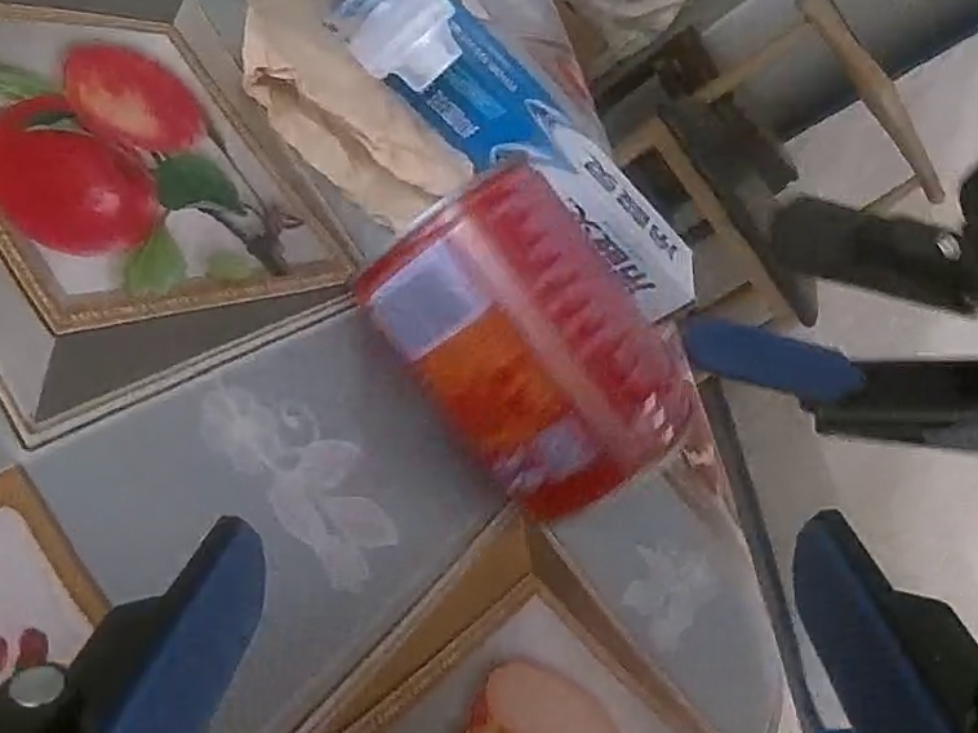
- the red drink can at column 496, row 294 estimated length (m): 0.087
